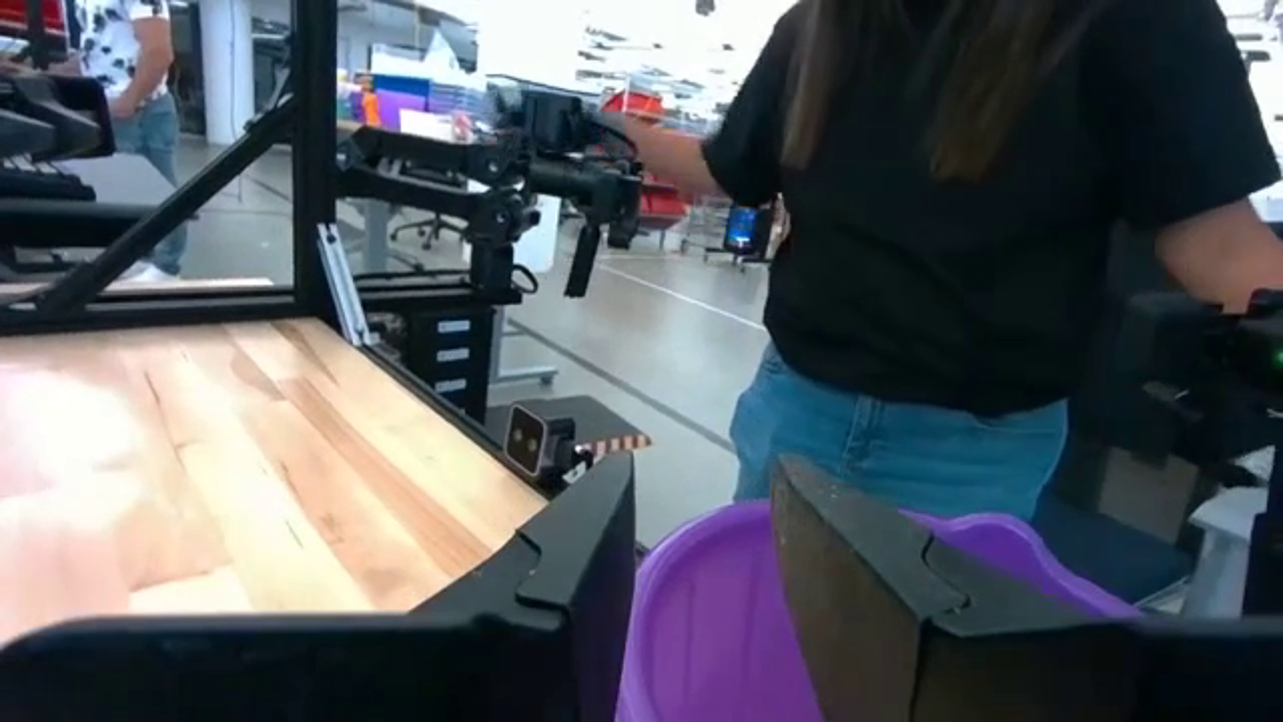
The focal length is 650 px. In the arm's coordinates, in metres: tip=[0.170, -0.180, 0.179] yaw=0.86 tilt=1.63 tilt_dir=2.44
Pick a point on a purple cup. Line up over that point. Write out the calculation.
Purple cup: at (700, 582)
Spot straight below the gripper: below the image
Offset right in the image ≈ 0.020 m
Offset up in the image ≈ 0.079 m
Image right, in the arm's axes = (cos(yaw), sin(yaw)) = (cos(0.86), sin(0.86)) = (0.652, 0.758)
Image up, in the arm's axes = (-sin(yaw), cos(yaw)) = (-0.758, 0.652)
Move = offset right × image right + offset up × image up = 0.020 × (0.652, 0.758) + 0.079 × (-0.758, 0.652) = (-0.047, 0.067) m
Goal = tip + move = (0.170, -0.180) + (-0.047, 0.067) = (0.123, -0.113) m
Distance to move = √((-0.047)² + 0.067²) = 0.082 m
Already lined up (within 0.02 m)? 0.082 ≥ 0.02, so no
